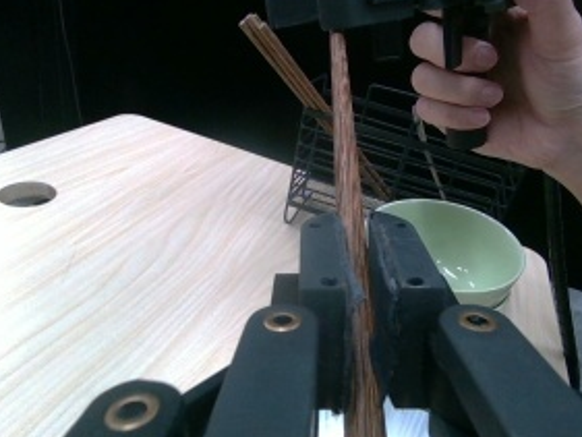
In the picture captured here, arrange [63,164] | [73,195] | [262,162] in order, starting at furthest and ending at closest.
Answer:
[262,162] → [63,164] → [73,195]

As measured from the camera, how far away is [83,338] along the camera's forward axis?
31.1 cm

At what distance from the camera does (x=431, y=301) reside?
0.249ft

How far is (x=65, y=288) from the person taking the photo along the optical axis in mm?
347

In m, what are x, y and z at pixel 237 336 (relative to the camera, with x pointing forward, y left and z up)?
(0.336, 0.040, -0.088)

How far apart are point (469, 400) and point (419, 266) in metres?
0.028

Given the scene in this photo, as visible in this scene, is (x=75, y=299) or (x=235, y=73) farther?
(x=235, y=73)

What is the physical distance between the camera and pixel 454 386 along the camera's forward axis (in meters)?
0.064

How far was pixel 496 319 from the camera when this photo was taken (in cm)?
7.0

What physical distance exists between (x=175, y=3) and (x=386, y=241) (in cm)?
130.8

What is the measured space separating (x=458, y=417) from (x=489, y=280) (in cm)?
31.3

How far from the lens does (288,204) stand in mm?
468

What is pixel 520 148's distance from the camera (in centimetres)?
26.2

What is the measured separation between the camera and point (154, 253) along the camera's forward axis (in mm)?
402

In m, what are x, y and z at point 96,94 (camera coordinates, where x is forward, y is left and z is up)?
(1.486, 0.630, 0.404)

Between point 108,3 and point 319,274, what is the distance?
58.11 inches

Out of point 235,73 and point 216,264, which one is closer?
point 216,264

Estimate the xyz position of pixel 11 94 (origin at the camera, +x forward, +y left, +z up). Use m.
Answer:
(1.370, 0.831, 0.370)

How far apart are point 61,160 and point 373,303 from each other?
0.510 meters

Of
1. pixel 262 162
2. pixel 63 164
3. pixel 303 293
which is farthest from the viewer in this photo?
pixel 262 162

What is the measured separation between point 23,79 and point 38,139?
207mm

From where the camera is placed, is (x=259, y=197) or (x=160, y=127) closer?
(x=259, y=197)

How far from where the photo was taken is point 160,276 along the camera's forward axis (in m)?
0.378
